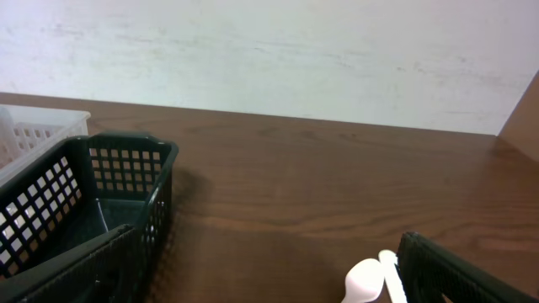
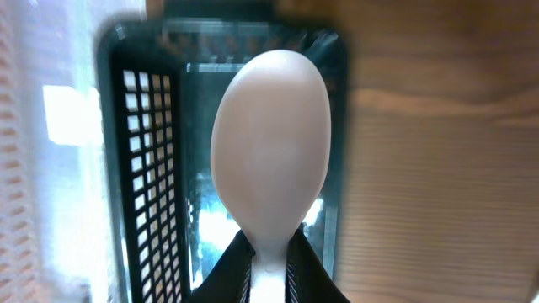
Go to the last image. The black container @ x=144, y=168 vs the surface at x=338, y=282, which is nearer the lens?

the black container @ x=144, y=168

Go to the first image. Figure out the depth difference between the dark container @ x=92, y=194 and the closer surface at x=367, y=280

2.4in

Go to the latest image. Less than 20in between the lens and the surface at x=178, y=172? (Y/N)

Y

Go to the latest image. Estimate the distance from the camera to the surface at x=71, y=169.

9.4in

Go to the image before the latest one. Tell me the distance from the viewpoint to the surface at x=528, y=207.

16.1in

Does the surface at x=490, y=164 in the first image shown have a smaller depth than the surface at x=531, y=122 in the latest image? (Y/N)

N

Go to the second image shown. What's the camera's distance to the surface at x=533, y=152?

8.9in

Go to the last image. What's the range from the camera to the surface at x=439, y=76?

8.5in

